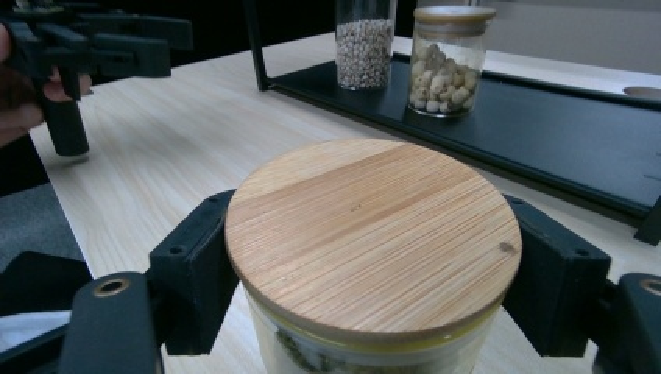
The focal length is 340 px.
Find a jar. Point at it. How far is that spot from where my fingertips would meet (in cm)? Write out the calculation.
Where the fingertips would meet: pixel (356, 207), depth ≈ 11.2 cm
Jar: pixel (373, 234), depth ≈ 7.3 cm
Ahead = object depth - fingertip depth = 7.3 - 11.2 = -3.9 cm
Right of the fingertips ≈ 0.0 cm
Down from the fingertips ≈ 0.4 cm
Distance = sqrt(ahead^2 + right^2 + down^2) = sqrt((-3.9)^2 + 0.0^2 + 0.4^2) = 3.9 cm
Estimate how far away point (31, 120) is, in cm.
26.8
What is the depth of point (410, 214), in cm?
7.8
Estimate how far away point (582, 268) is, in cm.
6.6
